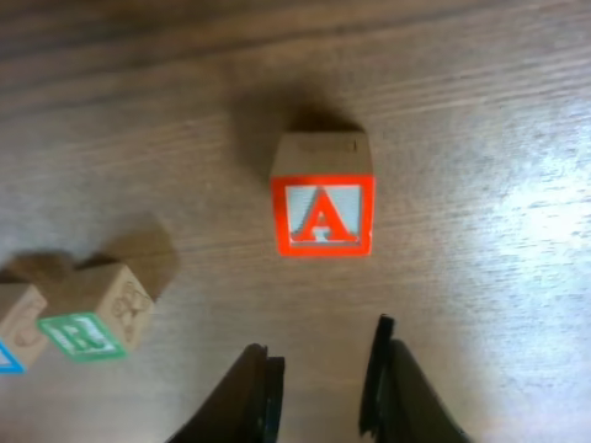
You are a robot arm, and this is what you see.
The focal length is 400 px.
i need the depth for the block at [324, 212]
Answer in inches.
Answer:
4.7 inches
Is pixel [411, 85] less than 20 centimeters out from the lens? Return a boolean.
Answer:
True
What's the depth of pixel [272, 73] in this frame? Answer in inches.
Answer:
5.0 inches
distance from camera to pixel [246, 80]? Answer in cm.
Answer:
12.9 centimeters
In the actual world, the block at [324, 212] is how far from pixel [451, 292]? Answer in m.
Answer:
0.089 meters
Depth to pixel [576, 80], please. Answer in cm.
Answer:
12.0 centimeters
